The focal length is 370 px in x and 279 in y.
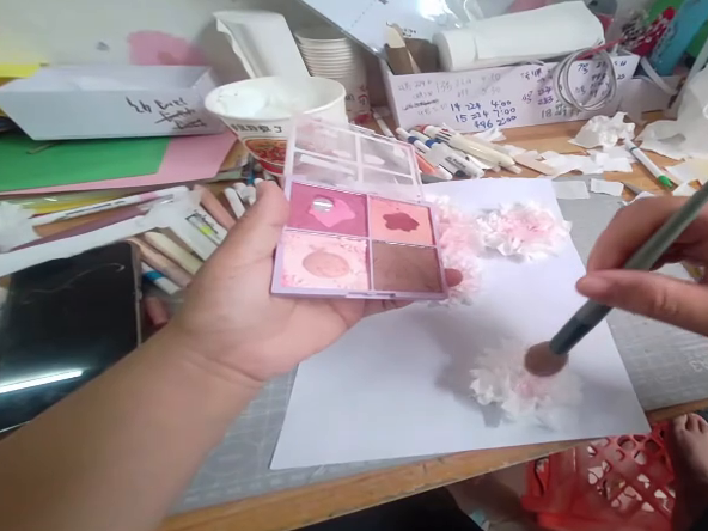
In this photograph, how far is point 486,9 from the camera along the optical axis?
0.421 metres

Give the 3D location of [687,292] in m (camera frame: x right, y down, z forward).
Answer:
(0.102, 0.013, 0.092)

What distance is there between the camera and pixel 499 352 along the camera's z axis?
225 millimetres

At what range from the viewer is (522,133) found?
1.443ft

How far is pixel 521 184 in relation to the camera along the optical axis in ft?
1.143

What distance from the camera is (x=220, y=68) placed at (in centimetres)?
52.6

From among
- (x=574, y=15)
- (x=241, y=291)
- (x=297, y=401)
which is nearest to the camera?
(x=241, y=291)

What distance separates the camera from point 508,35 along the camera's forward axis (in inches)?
13.64

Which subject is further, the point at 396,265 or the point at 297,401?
the point at 297,401

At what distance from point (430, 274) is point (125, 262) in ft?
0.816

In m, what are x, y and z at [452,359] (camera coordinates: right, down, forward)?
(0.064, 0.083, 0.247)

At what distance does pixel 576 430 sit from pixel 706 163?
0.422 m

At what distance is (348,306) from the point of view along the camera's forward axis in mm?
243

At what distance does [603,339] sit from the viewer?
22.4 cm

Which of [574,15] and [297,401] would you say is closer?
[297,401]

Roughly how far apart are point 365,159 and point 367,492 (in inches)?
10.57

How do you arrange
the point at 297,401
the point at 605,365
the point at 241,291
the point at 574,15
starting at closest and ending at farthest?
the point at 241,291
the point at 605,365
the point at 297,401
the point at 574,15

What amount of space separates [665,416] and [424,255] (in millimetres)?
197

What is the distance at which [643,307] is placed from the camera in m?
0.102

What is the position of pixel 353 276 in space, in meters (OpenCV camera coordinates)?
(0.001, 0.007, 0.209)

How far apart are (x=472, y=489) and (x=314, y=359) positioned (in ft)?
2.418

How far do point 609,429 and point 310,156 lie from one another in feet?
0.949
